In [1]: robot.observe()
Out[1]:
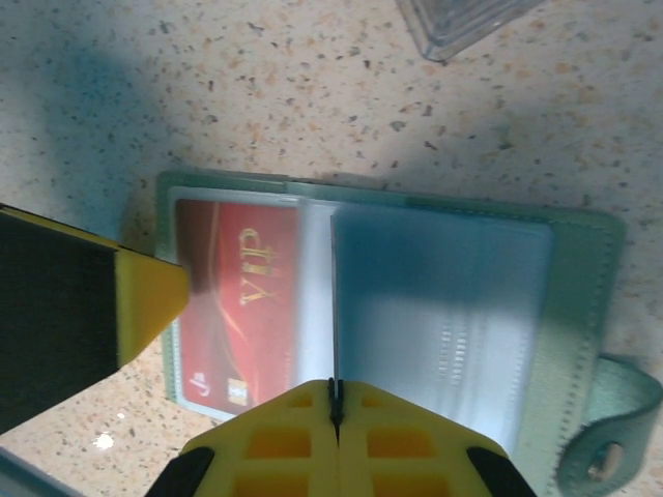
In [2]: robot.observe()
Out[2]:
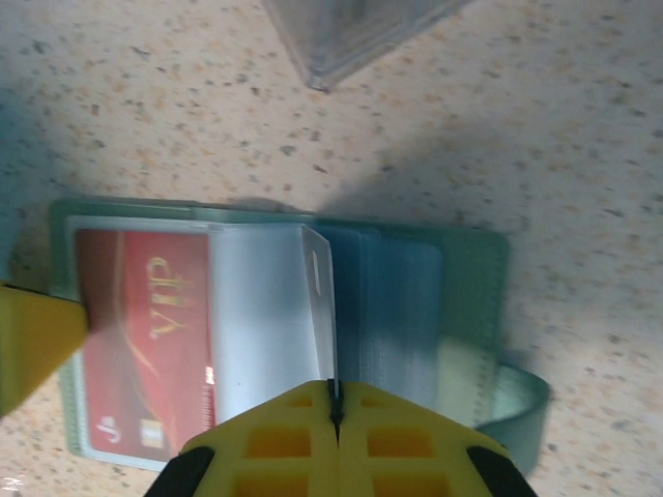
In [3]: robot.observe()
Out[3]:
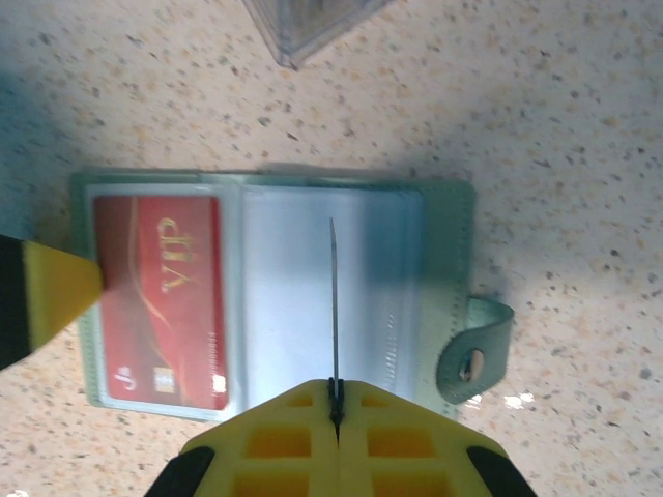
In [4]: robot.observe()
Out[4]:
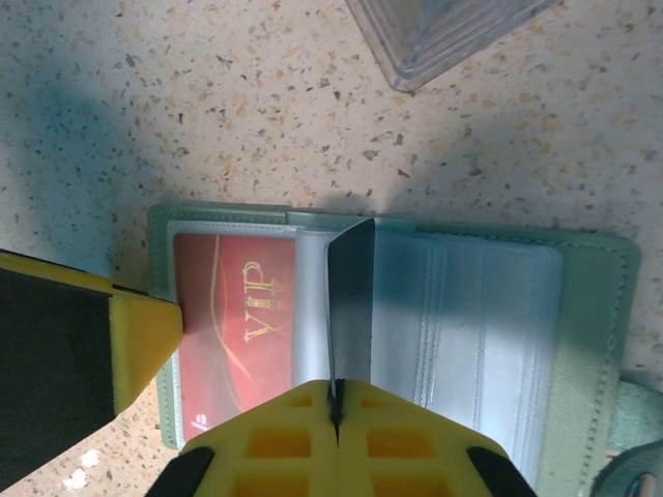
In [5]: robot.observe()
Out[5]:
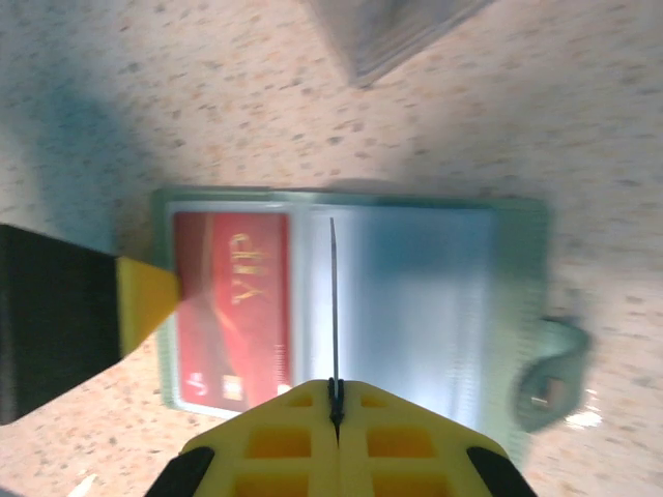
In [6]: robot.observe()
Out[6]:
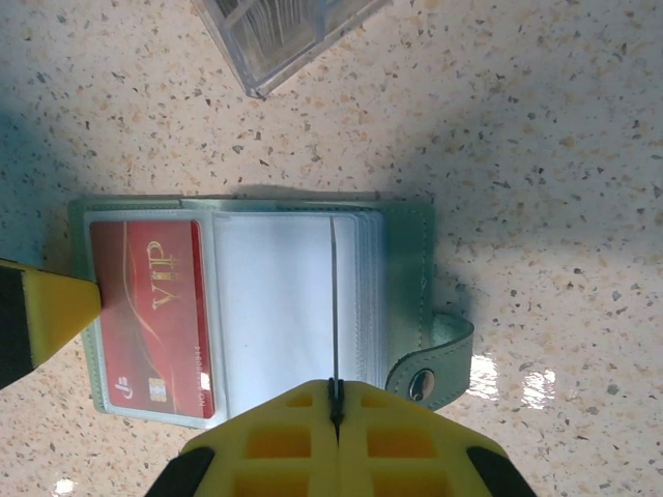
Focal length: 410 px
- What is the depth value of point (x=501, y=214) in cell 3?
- About 138 millimeters.
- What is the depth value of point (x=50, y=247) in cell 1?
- The depth is 106 millimeters.
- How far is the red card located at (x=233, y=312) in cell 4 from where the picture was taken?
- Close to 146 millimeters.
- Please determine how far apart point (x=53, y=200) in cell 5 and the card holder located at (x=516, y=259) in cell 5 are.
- Just about 216 millimeters.
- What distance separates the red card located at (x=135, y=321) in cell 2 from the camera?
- It's roughly 146 millimeters from the lens.
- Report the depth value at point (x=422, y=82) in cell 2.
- Depth: 117 millimeters.
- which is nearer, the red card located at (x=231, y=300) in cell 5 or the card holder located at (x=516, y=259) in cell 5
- The card holder is the nearer one.
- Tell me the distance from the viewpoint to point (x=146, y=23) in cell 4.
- It's 143 millimeters away.
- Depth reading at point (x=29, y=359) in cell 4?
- Around 102 millimeters.
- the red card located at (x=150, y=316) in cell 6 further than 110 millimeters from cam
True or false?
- True.
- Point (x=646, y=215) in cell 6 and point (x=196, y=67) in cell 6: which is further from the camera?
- Looks like point (x=196, y=67) in cell 6.
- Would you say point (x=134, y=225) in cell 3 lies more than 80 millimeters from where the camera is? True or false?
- True.
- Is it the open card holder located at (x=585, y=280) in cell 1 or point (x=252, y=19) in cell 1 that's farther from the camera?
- It's point (x=252, y=19) in cell 1.
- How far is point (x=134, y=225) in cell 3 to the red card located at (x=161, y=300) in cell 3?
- I'd say 32 millimeters.
